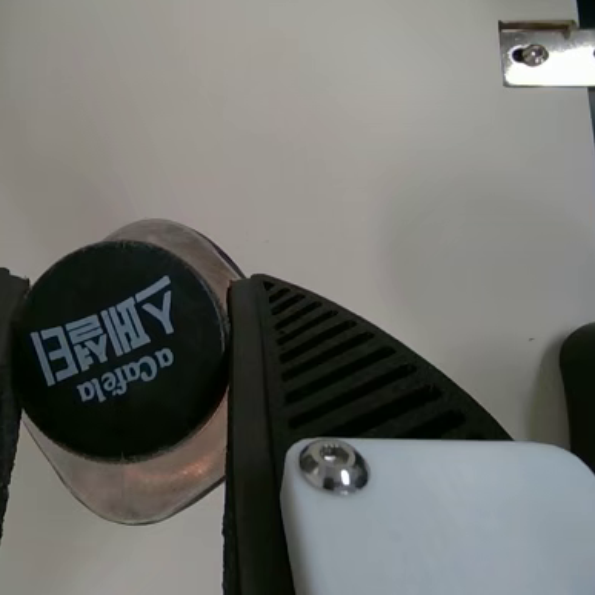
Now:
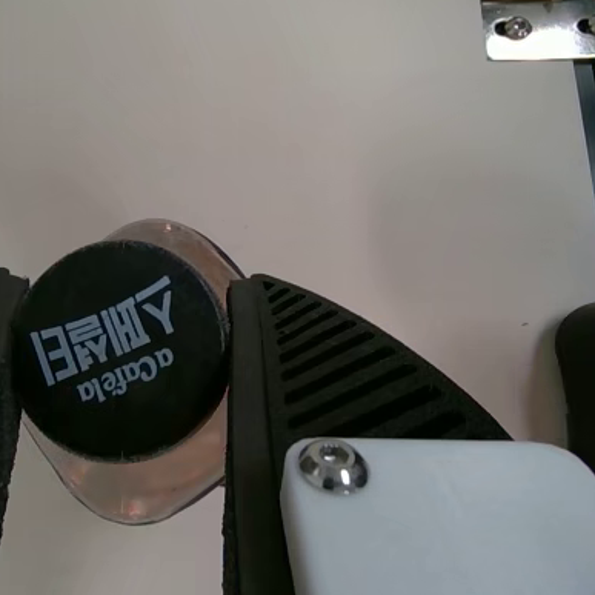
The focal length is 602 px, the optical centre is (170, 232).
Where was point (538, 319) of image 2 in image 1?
[544, 334]
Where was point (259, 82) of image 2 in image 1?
[282, 102]
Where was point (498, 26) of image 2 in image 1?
[516, 53]
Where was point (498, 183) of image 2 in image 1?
[510, 204]
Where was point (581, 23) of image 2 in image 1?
out of view
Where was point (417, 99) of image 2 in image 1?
[434, 121]
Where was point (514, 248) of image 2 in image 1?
[523, 266]
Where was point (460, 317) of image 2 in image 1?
[468, 331]
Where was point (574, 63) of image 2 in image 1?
[589, 90]
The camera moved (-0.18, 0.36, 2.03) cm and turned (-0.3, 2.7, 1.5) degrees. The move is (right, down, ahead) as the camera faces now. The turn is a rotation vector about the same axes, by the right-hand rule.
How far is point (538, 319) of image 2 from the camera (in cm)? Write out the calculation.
Match in image 1: (544, 334)
Lens distortion: small
With the camera's turn undone = (544, 334) rotated by (0.3, -2.7, -1.5) degrees = (508, 319)
Disparity in x = 508 - 538 = -30 px
Pixels from centre = 508 - 170 = 338 px
Depth = (focal length * move right - pixels from centre * move ahead) / disparity = (602 * (-0.18) - 338 * 2.03) / (-30) = (-108.36 - 686.14) / (-30) = -794.5 / (-30) = 26.5 cm
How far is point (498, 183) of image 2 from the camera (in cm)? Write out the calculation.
Match in image 1: (510, 204)
Lens distortion: small
With the camera's turn undone = (510, 204) rotated by (0.3, -2.7, -1.5) degrees = (473, 193)
Disparity in x = 473 - 498 = -25 px
Pixels from centre = 473 - 170 = 303 px
Depth = (focal length * move right - pixels from centre * move ahead) / disparity = (602 * (-0.18) - 303 * 2.03) / (-25) = (-108.36 - 615.09) / (-25) = -723.45 / (-25) = 28.9 cm
